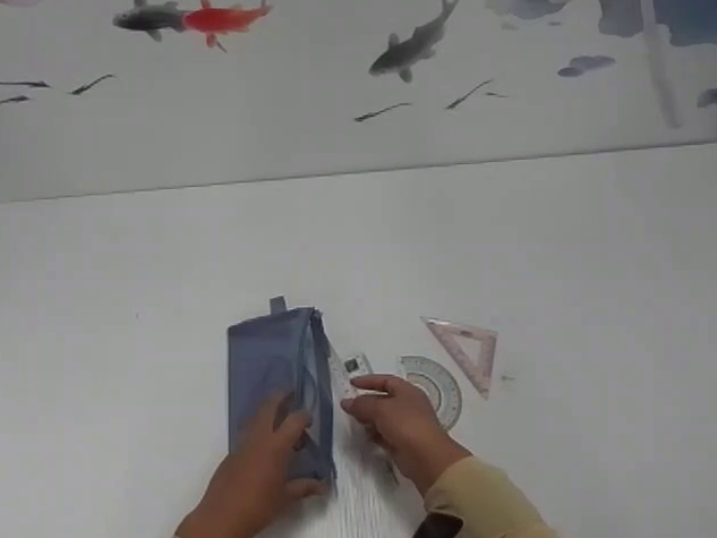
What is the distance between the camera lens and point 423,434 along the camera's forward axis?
52.9 centimetres

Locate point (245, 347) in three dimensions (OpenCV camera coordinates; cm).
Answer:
(-13.6, 9.3, 70.9)

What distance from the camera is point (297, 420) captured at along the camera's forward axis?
21.59 inches

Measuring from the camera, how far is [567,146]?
887 millimetres

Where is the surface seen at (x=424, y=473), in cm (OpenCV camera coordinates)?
(5.3, 17.0, 52.0)

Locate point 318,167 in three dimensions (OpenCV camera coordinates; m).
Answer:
(-0.058, -0.145, 0.852)

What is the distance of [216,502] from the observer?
1.650 ft

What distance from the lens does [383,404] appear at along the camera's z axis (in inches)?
22.49

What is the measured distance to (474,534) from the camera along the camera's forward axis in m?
0.47

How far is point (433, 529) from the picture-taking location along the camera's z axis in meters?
0.49

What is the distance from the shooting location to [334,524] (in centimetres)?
59.7

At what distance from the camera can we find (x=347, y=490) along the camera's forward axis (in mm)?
615
